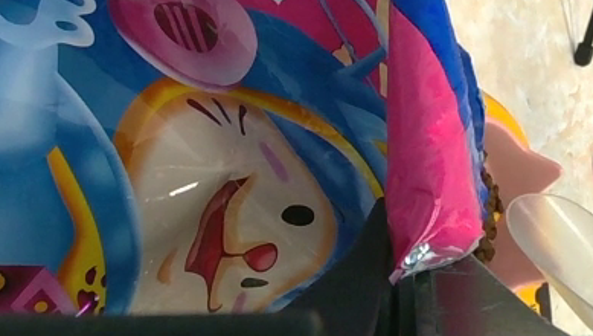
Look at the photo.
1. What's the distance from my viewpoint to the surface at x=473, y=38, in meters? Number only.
0.502
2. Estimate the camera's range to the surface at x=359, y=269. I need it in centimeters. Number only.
10.0
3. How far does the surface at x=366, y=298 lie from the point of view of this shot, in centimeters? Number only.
8.8
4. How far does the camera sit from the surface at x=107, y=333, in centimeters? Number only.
3.7
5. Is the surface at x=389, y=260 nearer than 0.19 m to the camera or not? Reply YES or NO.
YES
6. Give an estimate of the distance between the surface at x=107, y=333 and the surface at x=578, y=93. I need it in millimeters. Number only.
634
